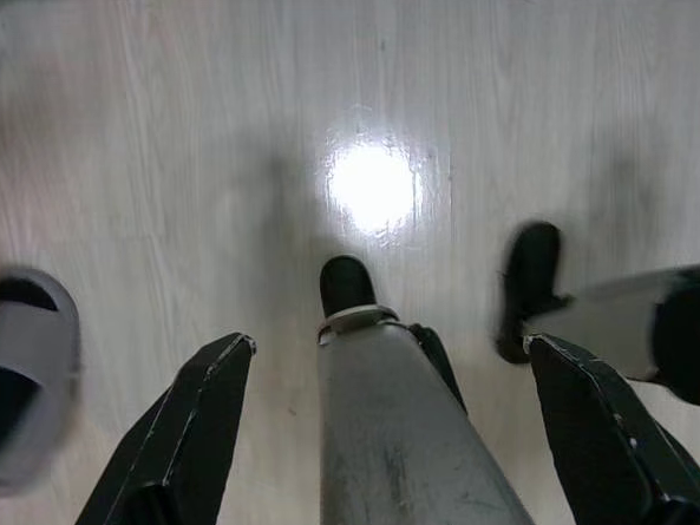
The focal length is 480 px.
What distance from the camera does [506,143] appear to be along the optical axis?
60.6 centimetres

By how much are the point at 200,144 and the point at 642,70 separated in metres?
0.56

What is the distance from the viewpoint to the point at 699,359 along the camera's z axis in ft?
0.98

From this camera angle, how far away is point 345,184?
2.000 ft

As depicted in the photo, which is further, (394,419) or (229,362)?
(394,419)

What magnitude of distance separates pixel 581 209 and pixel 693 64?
22.2 cm

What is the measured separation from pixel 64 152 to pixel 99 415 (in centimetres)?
34.6

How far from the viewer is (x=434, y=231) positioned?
2.044 ft

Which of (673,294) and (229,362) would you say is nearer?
(229,362)

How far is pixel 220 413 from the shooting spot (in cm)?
9.0

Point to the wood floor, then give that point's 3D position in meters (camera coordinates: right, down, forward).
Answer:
[152,126], at (-0.241, -0.166, 0.591)

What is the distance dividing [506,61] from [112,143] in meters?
0.49

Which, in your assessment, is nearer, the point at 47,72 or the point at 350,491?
the point at 350,491

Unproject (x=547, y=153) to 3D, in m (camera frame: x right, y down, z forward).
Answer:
(0.253, -0.139, 0.610)

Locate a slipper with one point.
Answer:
(17, 369)

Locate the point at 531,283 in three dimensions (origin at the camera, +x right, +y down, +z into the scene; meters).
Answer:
(0.230, 0.027, 0.602)

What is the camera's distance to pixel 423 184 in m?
0.61

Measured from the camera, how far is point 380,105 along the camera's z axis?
0.59m

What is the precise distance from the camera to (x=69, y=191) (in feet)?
1.98
